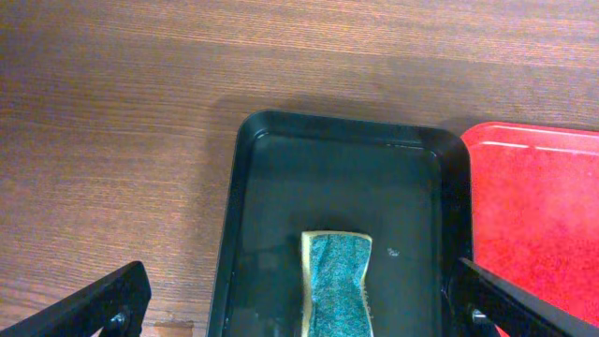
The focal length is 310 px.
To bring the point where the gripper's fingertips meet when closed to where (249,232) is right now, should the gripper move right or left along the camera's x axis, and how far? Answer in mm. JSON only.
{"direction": "left", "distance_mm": 43}

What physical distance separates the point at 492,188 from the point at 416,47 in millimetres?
164

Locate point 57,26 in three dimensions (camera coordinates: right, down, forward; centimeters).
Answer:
(-25.8, -15.2, 31.9)

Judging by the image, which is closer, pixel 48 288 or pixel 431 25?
pixel 48 288

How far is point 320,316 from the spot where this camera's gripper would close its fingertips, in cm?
15.0

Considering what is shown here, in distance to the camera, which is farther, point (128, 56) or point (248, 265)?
point (128, 56)

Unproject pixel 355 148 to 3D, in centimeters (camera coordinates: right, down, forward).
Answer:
(5.1, -2.0, 28.5)

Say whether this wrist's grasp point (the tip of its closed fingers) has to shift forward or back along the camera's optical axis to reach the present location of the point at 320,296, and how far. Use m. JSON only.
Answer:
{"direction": "forward", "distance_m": 0.134}

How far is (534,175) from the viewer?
11.19 inches

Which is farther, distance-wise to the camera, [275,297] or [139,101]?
[139,101]

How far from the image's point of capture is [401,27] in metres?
0.328

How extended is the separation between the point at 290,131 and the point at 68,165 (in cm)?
20.9

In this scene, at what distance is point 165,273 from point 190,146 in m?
0.115

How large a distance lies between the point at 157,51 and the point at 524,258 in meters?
0.403

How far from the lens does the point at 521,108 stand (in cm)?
30.6

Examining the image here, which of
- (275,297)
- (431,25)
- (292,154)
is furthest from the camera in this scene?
(431,25)

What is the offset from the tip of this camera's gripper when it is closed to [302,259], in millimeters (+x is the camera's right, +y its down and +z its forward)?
(3, 39, 149)

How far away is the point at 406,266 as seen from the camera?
10.20 inches

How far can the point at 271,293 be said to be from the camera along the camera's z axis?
251 mm

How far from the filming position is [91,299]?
0.230 ft

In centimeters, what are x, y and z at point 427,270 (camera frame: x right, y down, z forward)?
(10.8, 8.6, 25.8)

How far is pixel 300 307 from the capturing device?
0.249m

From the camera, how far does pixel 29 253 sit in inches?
10.18

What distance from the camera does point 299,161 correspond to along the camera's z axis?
11.04 inches

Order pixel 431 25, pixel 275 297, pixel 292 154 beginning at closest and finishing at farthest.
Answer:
1. pixel 275 297
2. pixel 292 154
3. pixel 431 25

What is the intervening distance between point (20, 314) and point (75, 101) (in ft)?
0.630

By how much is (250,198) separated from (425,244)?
0.158 m
